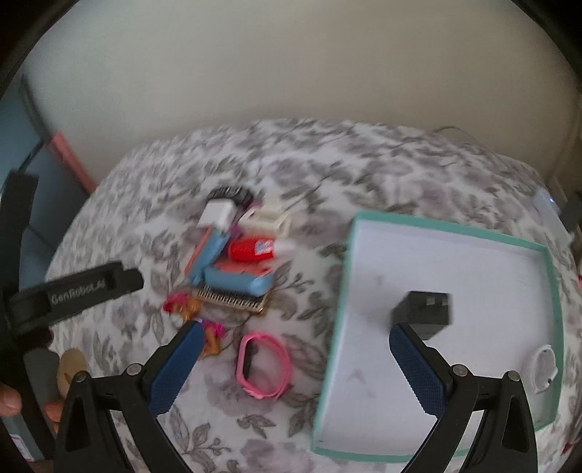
### From the camera, how far is pixel <278, 222>?
A. 38.8cm
B. 15.0cm
C. 24.1cm
C

### How far is pixel <426, 102> from where the picture was taken?
A. 14.2cm
B. 47.2cm
C. 21.2cm
D. 31.6cm
D

### With pixel <299, 258> as zero, what's the depth of pixel <213, 196>?
A. 5.2cm
B. 7.9cm
A

### What distance is pixel <430, 404> from the camera at?
A. 3.6cm
B. 2.2cm
C. 5.9cm
C

### Depth to pixel <469, 299>, please.
A. 43.4cm
B. 18.1cm
C. 28.0cm
D. 11.7cm
B

